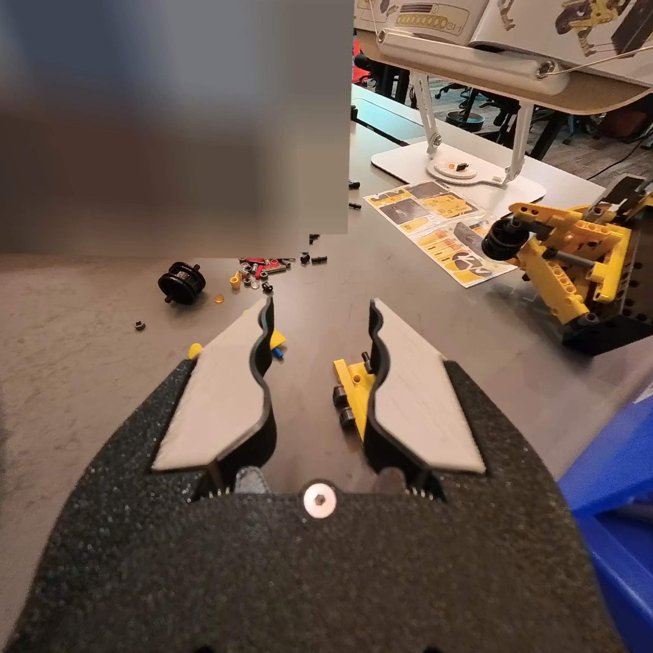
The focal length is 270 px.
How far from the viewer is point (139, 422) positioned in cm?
7.1

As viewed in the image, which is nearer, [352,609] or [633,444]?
[352,609]

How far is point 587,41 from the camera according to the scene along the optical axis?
0.678ft

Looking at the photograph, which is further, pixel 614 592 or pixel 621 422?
pixel 621 422

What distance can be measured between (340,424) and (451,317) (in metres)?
0.140

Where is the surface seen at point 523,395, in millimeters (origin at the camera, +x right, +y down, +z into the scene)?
(143, 50, 199)

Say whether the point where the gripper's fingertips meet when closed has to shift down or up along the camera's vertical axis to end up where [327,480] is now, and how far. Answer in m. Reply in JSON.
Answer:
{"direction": "down", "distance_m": 0.101}

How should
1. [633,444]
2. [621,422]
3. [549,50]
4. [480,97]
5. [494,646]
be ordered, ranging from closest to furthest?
[494,646] < [633,444] < [621,422] < [549,50] < [480,97]

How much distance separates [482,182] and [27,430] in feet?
1.801

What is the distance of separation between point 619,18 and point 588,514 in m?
0.324

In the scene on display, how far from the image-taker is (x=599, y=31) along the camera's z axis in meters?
0.203

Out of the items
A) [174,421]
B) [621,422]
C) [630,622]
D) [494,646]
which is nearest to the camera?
[494,646]

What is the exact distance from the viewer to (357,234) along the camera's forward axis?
12.39 inches

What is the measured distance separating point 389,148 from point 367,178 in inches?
4.91

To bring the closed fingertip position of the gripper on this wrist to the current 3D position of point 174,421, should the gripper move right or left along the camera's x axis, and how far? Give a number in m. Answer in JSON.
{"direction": "left", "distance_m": 0.040}

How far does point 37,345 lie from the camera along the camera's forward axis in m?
0.207

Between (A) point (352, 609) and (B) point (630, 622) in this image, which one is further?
(B) point (630, 622)

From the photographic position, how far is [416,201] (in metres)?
0.360

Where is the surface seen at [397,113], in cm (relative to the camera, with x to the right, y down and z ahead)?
(15.5, -46.6, 60.0)

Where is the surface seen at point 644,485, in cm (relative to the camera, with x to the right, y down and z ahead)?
(10.0, 5.0, 8.6)

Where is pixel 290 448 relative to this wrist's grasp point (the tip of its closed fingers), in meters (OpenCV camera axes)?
(-0.022, 0.090, 0.018)

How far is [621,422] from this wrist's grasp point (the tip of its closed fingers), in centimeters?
19.1

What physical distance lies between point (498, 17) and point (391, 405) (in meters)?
0.350

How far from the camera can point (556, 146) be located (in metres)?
2.541

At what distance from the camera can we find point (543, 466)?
62mm

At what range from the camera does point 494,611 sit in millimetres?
40

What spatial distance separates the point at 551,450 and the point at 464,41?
0.370 m
